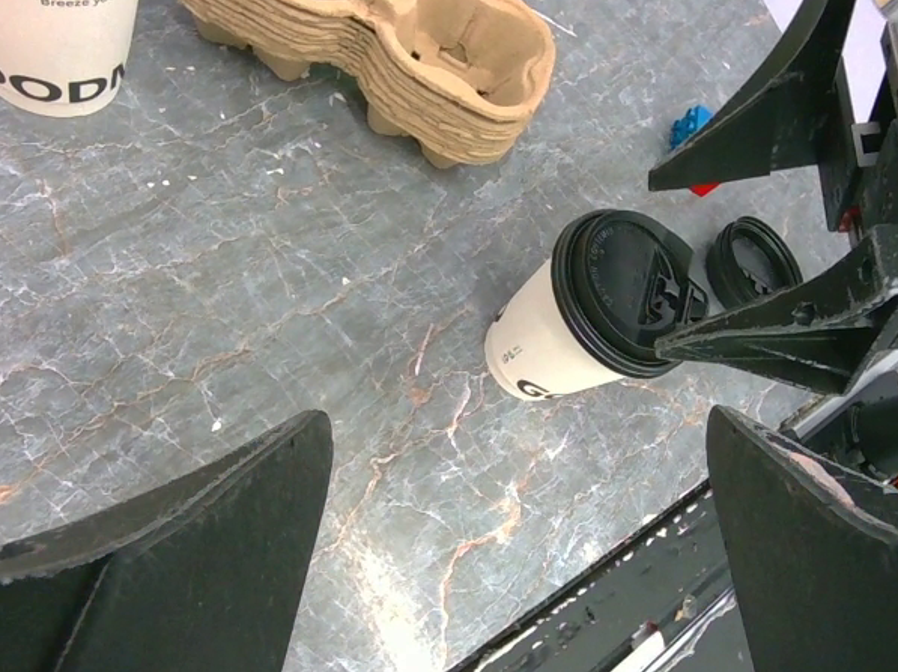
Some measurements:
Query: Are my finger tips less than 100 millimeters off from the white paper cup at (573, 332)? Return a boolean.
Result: False
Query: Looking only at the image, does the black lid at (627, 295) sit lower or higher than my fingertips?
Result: Higher
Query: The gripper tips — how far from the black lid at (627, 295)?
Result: Around 0.180 meters
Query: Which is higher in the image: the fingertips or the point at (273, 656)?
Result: The fingertips
